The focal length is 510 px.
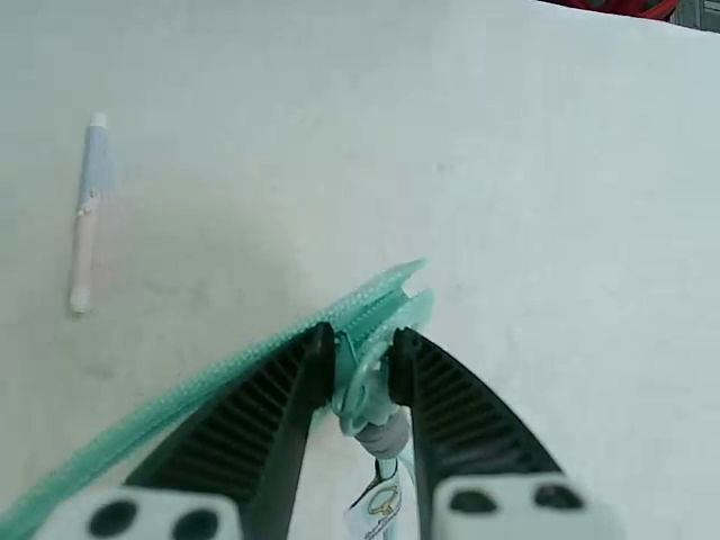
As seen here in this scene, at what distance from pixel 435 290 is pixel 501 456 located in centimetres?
23.1

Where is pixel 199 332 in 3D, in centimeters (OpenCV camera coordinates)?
(-10.4, 3.8, 30.8)

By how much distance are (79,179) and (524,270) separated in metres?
0.29

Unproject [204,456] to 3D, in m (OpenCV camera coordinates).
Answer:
(-0.029, 0.032, 0.089)

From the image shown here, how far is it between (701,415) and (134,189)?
14.90 inches

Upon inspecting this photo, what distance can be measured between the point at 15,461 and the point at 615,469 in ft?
1.17

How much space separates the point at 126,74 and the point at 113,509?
328 mm

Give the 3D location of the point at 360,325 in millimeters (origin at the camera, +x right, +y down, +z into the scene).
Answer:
(-3, 17, 152)

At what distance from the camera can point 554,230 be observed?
1.061ft

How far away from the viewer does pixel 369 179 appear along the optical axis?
0.33 metres

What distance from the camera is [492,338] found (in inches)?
12.36

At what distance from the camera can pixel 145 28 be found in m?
0.34

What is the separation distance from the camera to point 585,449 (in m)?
0.31

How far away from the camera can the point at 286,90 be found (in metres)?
0.33

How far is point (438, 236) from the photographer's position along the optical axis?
1.053 feet

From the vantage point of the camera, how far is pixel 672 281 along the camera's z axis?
0.32 metres

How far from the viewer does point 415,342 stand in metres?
0.13

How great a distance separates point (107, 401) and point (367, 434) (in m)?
0.21
